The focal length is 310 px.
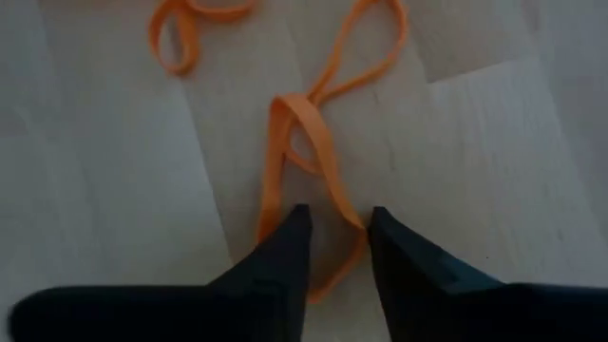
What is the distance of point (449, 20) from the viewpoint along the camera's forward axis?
0.349 ft

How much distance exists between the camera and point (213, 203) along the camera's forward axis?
103mm

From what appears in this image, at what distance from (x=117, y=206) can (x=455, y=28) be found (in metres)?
0.131

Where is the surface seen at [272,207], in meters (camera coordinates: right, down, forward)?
(-0.012, 0.012, 0.103)

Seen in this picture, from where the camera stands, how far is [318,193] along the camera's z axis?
0.104 meters

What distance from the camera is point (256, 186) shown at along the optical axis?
0.339 feet

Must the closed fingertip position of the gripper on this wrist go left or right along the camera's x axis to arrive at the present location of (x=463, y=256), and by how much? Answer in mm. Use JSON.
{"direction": "right", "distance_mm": 42}

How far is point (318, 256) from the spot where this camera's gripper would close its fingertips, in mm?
13

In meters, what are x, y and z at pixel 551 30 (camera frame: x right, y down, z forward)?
(0.086, -0.050, 0.107)

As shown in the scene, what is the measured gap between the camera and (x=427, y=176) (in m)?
0.104

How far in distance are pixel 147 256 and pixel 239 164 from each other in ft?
0.143

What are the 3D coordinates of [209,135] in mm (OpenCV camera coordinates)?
(-33, -12, 104)

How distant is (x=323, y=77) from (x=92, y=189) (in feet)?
0.284

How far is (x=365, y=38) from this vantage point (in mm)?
106

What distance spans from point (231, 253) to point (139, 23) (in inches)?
3.33

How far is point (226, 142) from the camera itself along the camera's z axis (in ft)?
0.340

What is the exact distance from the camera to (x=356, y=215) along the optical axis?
0.103 m

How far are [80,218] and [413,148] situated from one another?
4.53 inches

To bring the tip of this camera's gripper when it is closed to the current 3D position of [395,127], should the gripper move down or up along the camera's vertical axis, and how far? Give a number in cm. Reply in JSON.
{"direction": "up", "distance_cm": 3.4}

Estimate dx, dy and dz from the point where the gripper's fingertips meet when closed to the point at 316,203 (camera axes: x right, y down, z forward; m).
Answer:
(-0.007, -0.008, -0.005)

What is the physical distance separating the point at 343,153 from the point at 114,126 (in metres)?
0.078

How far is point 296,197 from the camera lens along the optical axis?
4.08 inches
